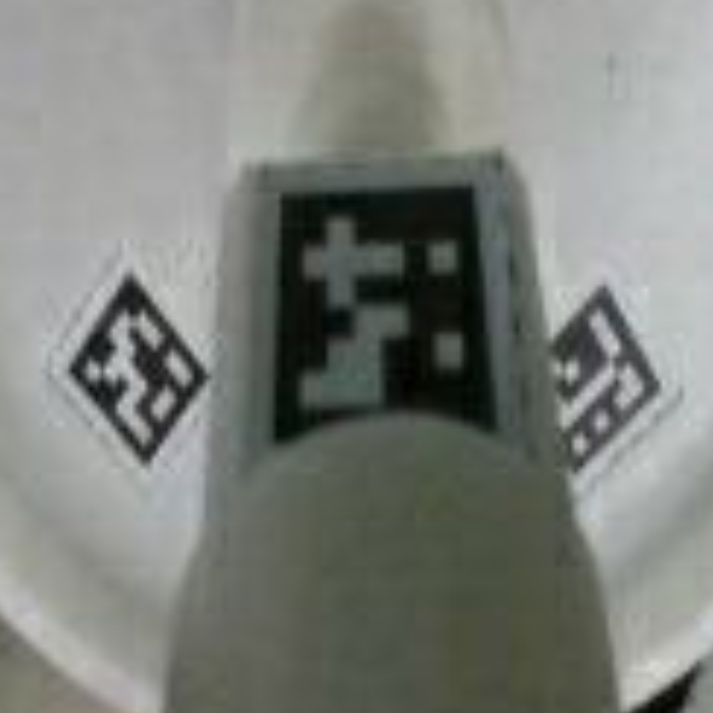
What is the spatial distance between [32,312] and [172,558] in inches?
1.61

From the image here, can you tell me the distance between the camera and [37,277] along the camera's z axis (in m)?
0.160

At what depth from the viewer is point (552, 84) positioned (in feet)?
0.487

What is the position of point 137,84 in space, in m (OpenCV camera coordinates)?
(-0.035, -0.024, 0.147)

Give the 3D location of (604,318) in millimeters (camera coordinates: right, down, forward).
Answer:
(44, -4, 165)

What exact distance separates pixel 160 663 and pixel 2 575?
32 millimetres

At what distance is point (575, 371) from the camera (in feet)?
0.558

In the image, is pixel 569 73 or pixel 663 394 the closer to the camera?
pixel 569 73

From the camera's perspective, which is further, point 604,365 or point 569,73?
point 604,365

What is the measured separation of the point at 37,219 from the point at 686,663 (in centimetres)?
12.9

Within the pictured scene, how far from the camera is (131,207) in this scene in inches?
6.10

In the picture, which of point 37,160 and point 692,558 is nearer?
point 37,160

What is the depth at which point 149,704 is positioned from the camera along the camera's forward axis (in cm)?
18.3

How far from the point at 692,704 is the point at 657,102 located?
0.308 ft

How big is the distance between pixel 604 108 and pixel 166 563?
97mm

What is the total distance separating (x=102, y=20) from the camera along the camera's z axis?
14.3 centimetres

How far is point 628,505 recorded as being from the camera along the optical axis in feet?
0.596

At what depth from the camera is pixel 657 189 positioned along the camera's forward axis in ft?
0.511

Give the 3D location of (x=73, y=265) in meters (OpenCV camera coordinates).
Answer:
(-0.049, -0.009, 0.159)

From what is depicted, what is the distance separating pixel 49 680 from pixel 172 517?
1.46 inches

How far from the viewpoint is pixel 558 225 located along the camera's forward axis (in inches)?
6.22
